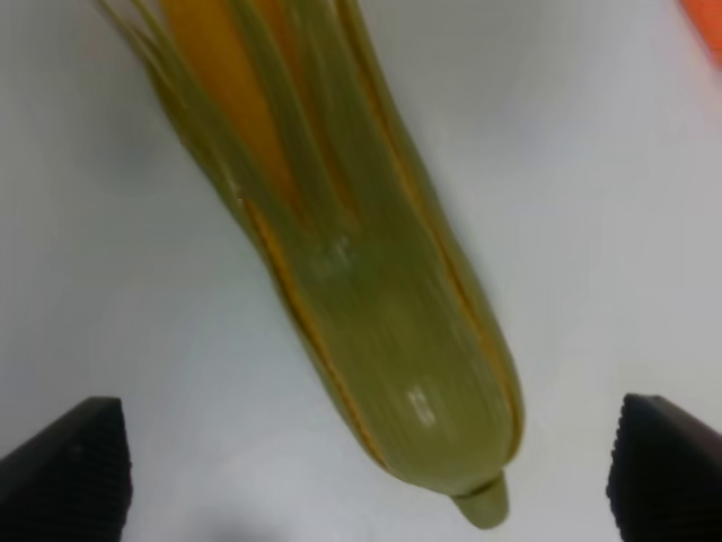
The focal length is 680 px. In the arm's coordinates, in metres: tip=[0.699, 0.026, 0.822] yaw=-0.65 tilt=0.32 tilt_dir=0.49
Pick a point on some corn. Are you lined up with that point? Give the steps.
Corn: pixel (372, 294)
Spot straight below the gripper: (351, 383)
Gap right in the picture: about 0.004 m
Gap up in the picture: about 0.022 m
Picture right, in the arm's axes = (cos(yaw), sin(yaw)) = (cos(-0.65), sin(-0.65)) = (0.796, -0.605)
Picture up, in the arm's axes = (-sin(yaw), cos(yaw)) = (0.605, 0.796)
Move = gap right * picture right + gap up * picture up = 0.004 * (0.796, -0.605) + 0.022 * (0.605, 0.796) = (0.016, 0.015) m
Goal = tip + move = (0.699, 0.026) + (0.016, 0.015) = (0.715, 0.041) m
Length of the move = sqrt(0.016^2 + 0.015^2) = 0.022 m
Lined up (within 0.02 m)? 0.022 >= 0.02, so no
